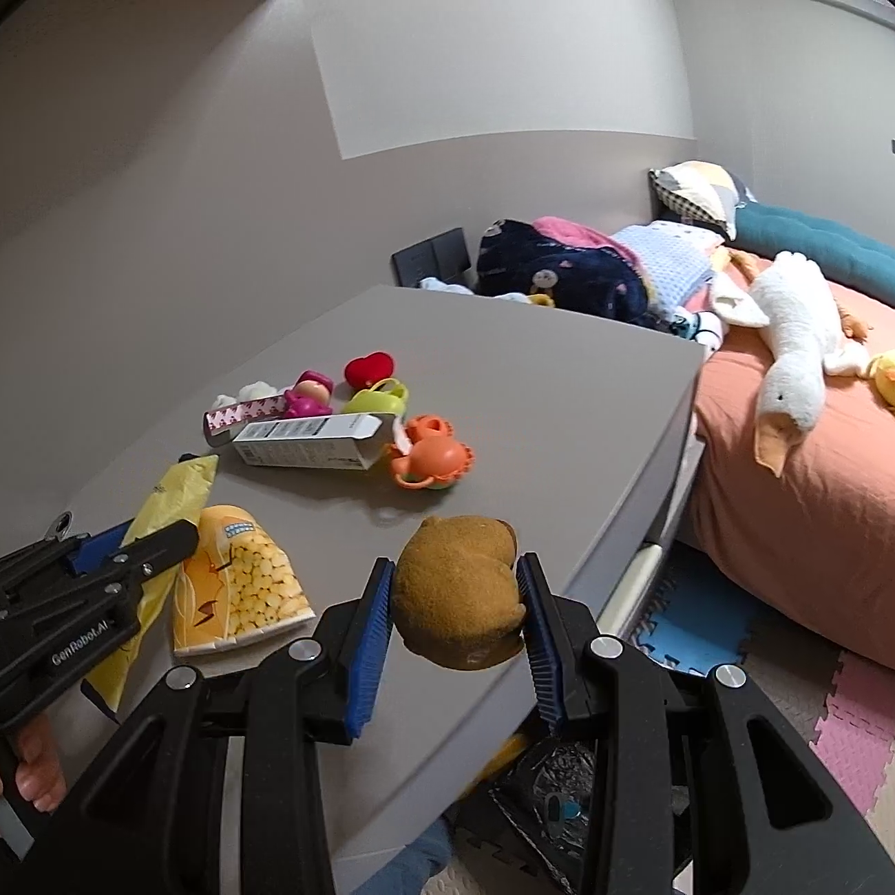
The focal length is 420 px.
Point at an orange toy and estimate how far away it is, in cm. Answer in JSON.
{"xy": [437, 461], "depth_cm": 26.2}
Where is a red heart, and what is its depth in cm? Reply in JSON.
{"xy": [364, 371], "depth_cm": 37.7}
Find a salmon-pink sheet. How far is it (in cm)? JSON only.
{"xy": [812, 533], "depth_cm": 59.6}
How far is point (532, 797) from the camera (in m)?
0.599
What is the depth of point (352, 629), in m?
0.083
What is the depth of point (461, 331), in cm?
44.8
